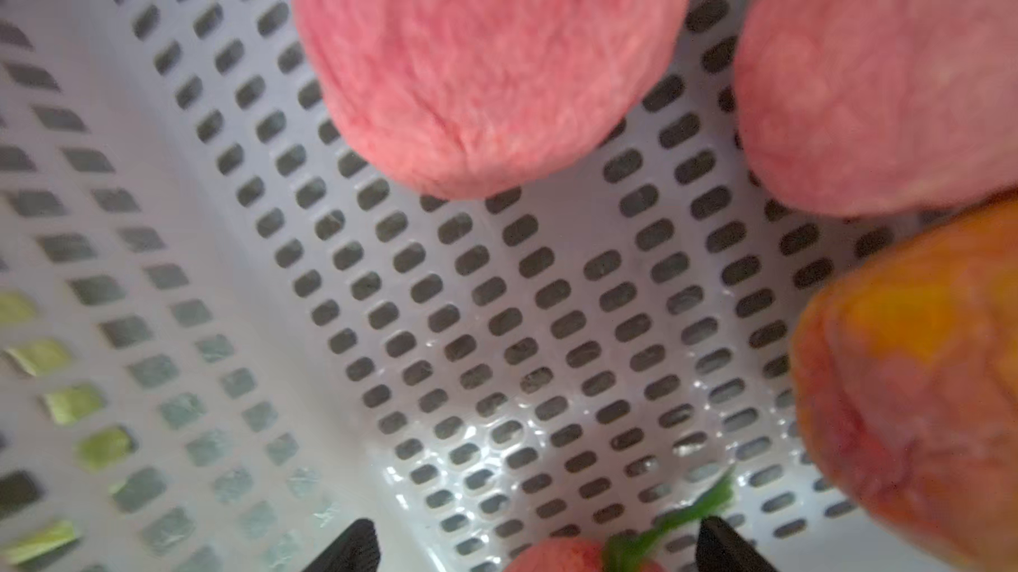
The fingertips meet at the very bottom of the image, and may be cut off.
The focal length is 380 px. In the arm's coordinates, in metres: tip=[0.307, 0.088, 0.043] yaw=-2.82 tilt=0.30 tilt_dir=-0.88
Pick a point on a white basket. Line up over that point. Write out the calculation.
White basket: pixel (595, 304)
Spot straight below the gripper: (543, 480)
Gap right in the picture ~ 0.015 m
Gap up in the picture ~ 0.054 m
Picture right, in the arm's axes = (cos(yaw), sin(yaw)) = (cos(-2.82), sin(-2.82)) = (-0.949, -0.316)
Picture up, in the arm's axes = (-sin(yaw), cos(yaw)) = (0.316, -0.949)
Move = gap right * picture right + gap up * picture up = 0.015 * (-0.949, -0.316) + 0.054 * (0.316, -0.949) = (0.003, -0.056) m
Goal = tip + move = (0.307, 0.088) + (0.003, -0.056) = (0.310, 0.032) m
Length of the move = sqrt(0.003**2 + (-0.056)**2) = 0.056 m
Already lined up (within 0.02 m)? 0.056 >= 0.02, so no
